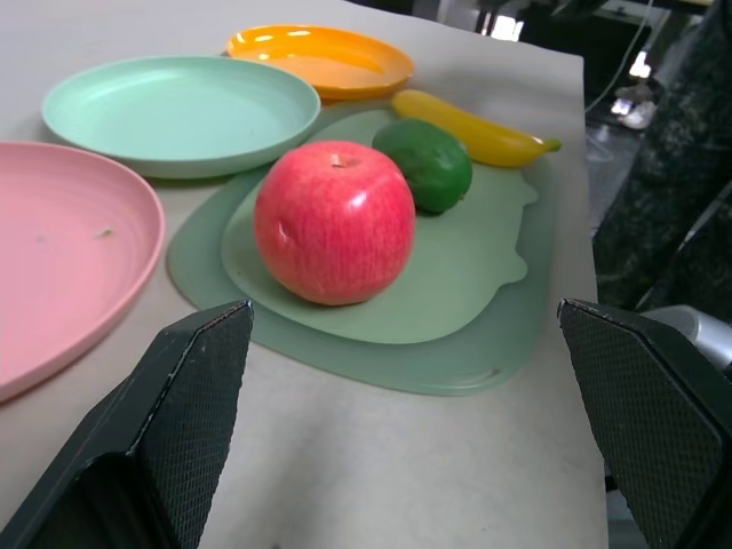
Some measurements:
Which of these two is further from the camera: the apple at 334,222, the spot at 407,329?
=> The spot at 407,329
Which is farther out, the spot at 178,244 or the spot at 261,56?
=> The spot at 261,56
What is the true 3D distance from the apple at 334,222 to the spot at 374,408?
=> 7.9 cm
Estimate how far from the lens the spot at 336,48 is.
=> 52.6 cm
